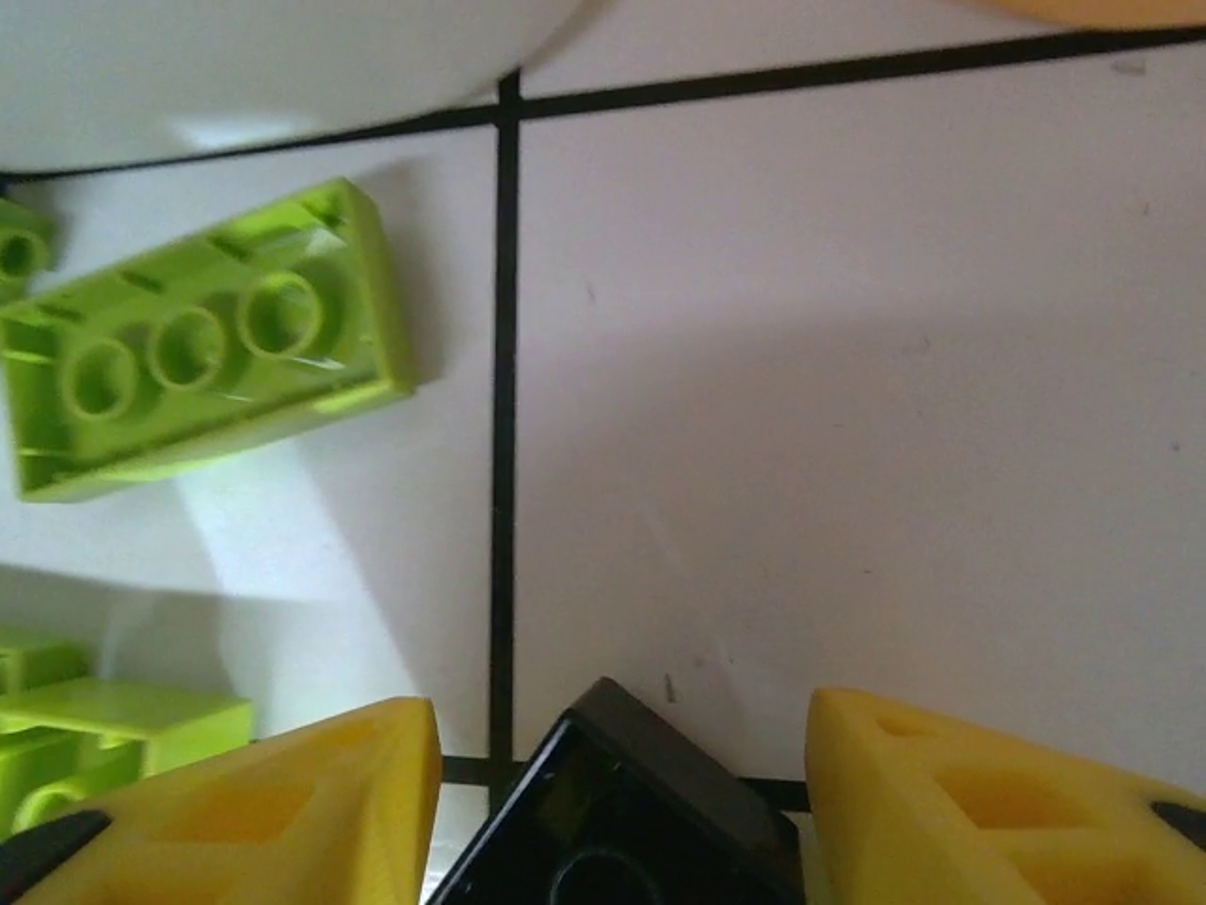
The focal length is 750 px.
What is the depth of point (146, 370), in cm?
11.3
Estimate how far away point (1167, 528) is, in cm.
9.1
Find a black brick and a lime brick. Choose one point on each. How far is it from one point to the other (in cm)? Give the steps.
Black brick: at (622, 821), depth ≈ 8.0 cm
Lime brick: at (198, 361), depth ≈ 11.3 cm
Difference across the image ≈ 8.3 cm
Depth difference = 11.3 - 8.0 = 3.3 cm
Distance = √(difference across the image² + depth difference²) = √(8.3² + 3.3²) = 8.9 cm
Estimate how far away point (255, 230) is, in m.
0.109
